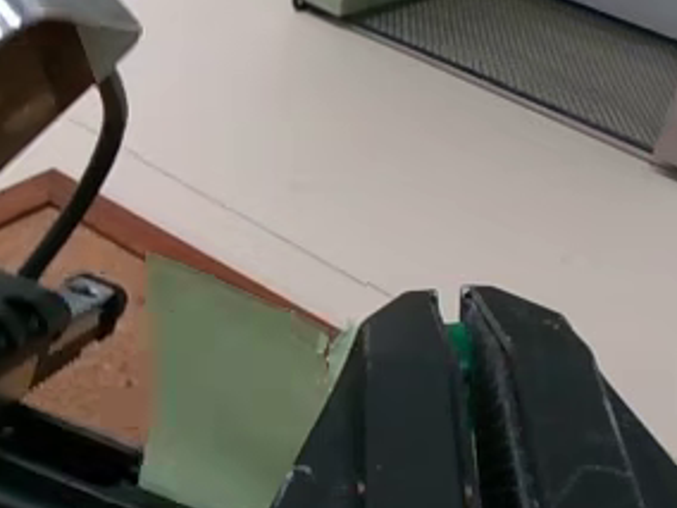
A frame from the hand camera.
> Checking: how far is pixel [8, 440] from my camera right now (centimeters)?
14
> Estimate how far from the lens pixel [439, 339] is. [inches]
3
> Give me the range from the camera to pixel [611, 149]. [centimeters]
48
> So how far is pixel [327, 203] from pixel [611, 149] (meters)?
0.17
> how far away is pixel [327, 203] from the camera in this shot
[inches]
16
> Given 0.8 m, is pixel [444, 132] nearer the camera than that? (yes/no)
Yes
